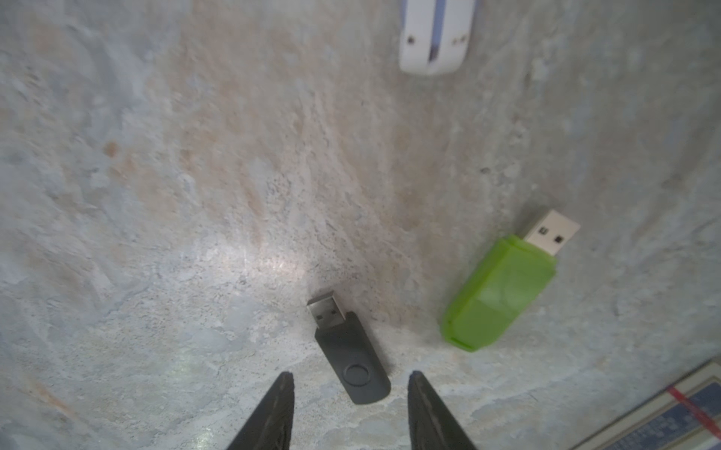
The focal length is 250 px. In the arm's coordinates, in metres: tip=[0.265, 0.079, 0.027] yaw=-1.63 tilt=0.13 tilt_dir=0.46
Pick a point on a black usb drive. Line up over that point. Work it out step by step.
Black usb drive: at (353, 360)
Spot straight below the gripper: (353, 355)
Gap right in the picture: about 0.000 m
Gap up in the picture: about -0.003 m
Picture right, in the arm's axes = (cos(yaw), sin(yaw)) = (cos(-1.63), sin(-1.63)) = (-0.059, -0.998)
Picture up, in the arm's axes = (-sin(yaw), cos(yaw)) = (0.998, -0.059)
Move = gap right * picture right + gap up * picture up = 0.000 * (-0.059, -0.998) + (-0.003) * (0.998, -0.059) = (-0.003, 0.000) m
New position = tip + move = (0.265, 0.079) + (-0.003, 0.000) = (0.262, 0.079) m
Length of the move = sqrt((-0.003)^2 + 0.000^2) = 0.003 m
Lined up before moving (within 0.02 m)? 0.003 < 0.02, so yes
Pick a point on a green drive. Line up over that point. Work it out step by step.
Green drive: at (500, 296)
Spot straight below the gripper: (353, 355)
Gap right in the picture: about 0.052 m
Gap up in the picture: about 0.031 m
Picture right, in the arm's axes = (cos(yaw), sin(yaw)) = (cos(-1.63), sin(-1.63)) = (-0.059, -0.998)
Picture up, in the arm's axes = (-sin(yaw), cos(yaw)) = (0.998, -0.059)
Move = gap right * picture right + gap up * picture up = 0.052 * (-0.059, -0.998) + 0.031 * (0.998, -0.059) = (0.028, -0.054) m
New position = tip + move = (0.265, 0.079) + (0.028, -0.054) = (0.293, 0.025) m
Length of the move = sqrt(0.028^2 + (-0.054)^2) = 0.061 m
Lined up before moving (within 0.02 m)? 0.061 >= 0.02, so no
